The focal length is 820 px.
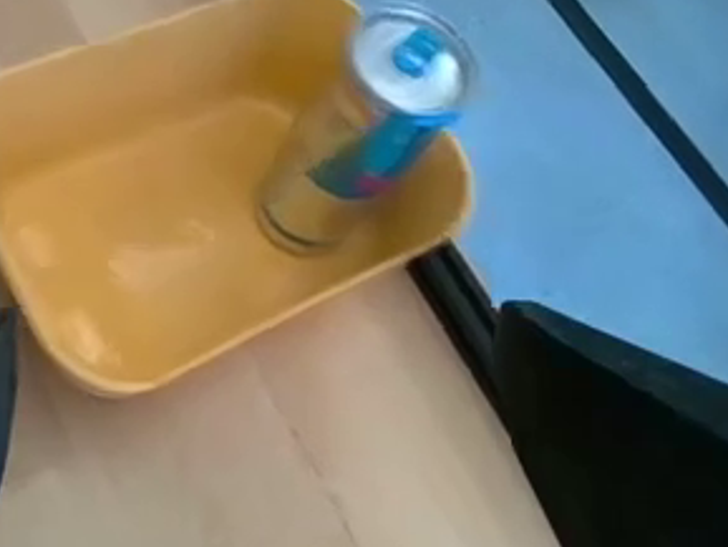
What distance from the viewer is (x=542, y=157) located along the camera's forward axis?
1.683m

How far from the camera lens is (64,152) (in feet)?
1.261

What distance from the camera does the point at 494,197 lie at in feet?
5.250

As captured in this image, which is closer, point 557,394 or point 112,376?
point 557,394

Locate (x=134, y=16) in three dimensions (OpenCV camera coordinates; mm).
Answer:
(-128, -145, 439)

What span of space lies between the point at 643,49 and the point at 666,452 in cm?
198.3

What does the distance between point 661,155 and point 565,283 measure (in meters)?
0.416

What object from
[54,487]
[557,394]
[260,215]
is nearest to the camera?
[557,394]

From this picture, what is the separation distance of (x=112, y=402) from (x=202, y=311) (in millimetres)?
62

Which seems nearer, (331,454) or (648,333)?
(331,454)

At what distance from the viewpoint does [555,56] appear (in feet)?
5.919

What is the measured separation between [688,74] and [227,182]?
173.8cm

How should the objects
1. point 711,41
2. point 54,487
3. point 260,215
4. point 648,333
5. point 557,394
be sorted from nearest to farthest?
point 557,394, point 54,487, point 260,215, point 648,333, point 711,41

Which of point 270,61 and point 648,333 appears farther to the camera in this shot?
point 648,333

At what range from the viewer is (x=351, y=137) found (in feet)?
1.089

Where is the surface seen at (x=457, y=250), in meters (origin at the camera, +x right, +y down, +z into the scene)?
(0.045, -0.012, 0.440)

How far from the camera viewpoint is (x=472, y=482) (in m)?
0.415

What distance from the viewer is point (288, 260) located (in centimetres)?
41.8

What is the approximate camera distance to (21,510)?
0.328 m

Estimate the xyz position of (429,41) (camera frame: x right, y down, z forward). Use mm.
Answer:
(24, -91, 326)

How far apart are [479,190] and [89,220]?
4.151 ft

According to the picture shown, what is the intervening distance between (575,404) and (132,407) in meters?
0.297

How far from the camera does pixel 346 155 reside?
0.342 m
